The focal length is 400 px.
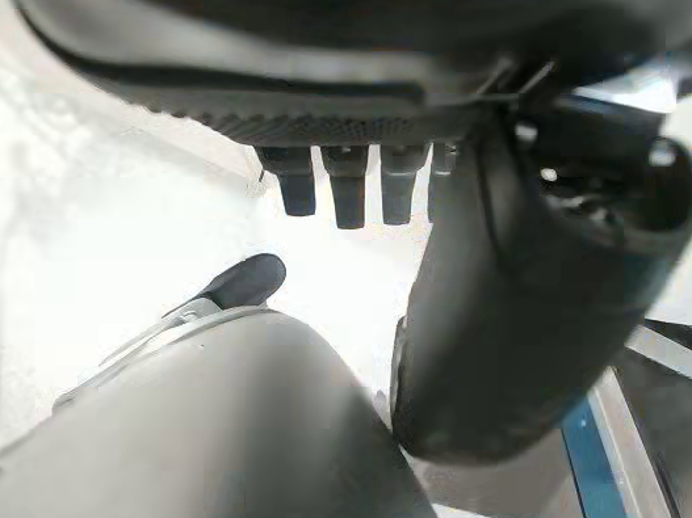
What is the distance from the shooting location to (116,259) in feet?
2.05

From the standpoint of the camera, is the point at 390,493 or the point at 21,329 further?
the point at 21,329

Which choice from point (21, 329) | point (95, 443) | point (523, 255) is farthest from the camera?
point (21, 329)

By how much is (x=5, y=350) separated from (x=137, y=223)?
0.23 m

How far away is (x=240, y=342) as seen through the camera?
0.09 meters

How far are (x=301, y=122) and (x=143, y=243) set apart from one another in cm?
63.4

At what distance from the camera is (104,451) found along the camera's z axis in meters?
0.07

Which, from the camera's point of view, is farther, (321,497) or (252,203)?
(252,203)

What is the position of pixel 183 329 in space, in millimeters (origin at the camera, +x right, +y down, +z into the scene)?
(-41, 18, 107)

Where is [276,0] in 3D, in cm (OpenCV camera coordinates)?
(-0.8, -3.1, 4.8)

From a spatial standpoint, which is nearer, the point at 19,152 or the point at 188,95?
the point at 188,95

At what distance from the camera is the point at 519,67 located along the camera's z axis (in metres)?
0.05

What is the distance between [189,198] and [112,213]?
0.346 feet

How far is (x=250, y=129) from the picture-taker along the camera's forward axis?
0.255ft

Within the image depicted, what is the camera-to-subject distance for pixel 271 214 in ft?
2.23

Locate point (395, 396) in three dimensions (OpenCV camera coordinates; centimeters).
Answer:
(0.9, 2.6, 7.5)

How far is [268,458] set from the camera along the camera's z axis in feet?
0.21

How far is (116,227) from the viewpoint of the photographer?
0.63 m

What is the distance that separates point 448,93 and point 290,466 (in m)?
0.06

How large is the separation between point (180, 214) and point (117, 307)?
16.0cm

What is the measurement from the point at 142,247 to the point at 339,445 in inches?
25.12

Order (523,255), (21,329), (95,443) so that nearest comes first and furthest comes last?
(523,255) < (95,443) < (21,329)

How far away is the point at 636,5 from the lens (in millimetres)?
44
